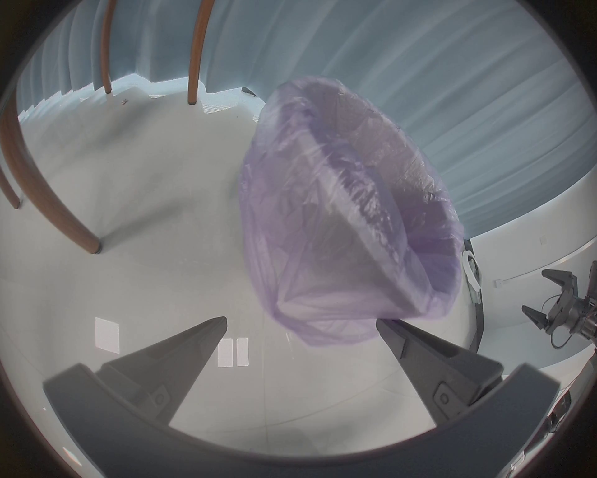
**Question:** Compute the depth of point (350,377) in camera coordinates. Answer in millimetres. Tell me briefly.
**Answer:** Roughly 285 millimetres from the viewpoint.

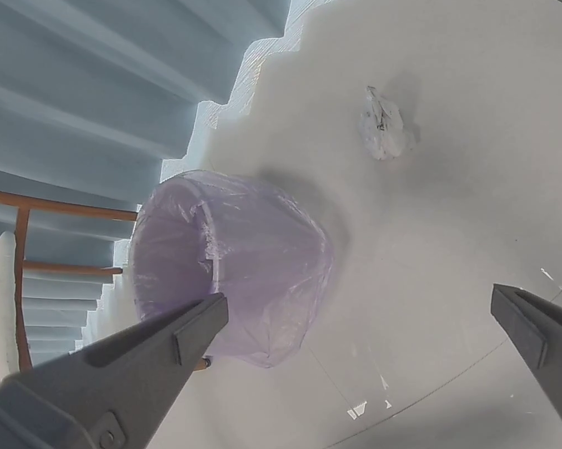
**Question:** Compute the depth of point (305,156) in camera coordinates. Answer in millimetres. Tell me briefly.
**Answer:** Roughly 568 millimetres from the viewpoint.

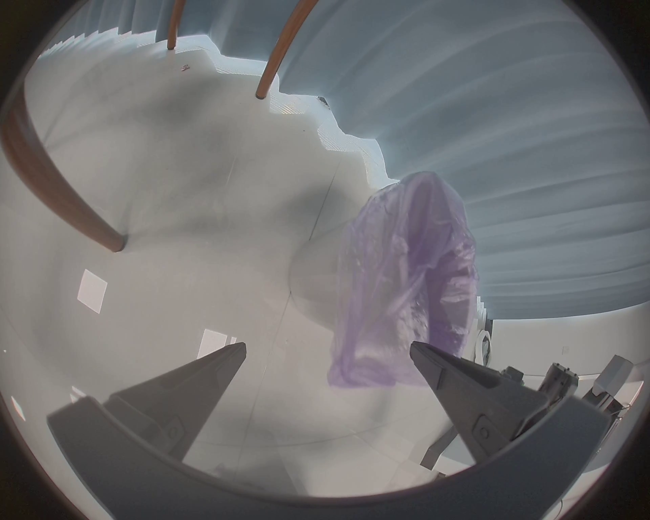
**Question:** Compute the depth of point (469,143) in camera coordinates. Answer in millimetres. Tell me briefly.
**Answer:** Roughly 299 millimetres from the viewpoint.

